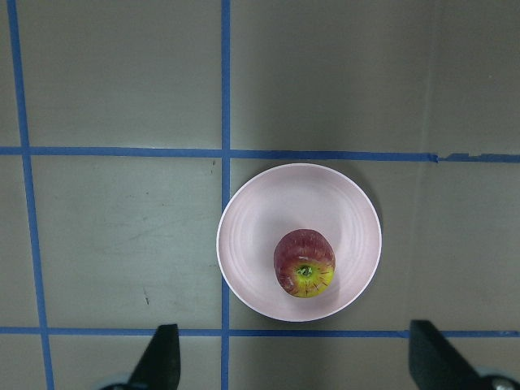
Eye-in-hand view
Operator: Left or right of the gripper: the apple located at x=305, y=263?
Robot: Right.
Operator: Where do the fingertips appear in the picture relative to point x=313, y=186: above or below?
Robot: Below.
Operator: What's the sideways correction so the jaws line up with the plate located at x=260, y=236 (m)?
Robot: 0.015m to the left.
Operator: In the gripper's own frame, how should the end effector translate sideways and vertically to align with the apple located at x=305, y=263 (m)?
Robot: 0.035m to the right / 0.043m down.
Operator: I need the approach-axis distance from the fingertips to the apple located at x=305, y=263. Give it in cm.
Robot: Approximately 24.8cm.
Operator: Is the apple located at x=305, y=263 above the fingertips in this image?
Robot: Yes.
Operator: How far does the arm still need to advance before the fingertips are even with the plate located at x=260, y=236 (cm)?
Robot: Approximately 31.4cm.
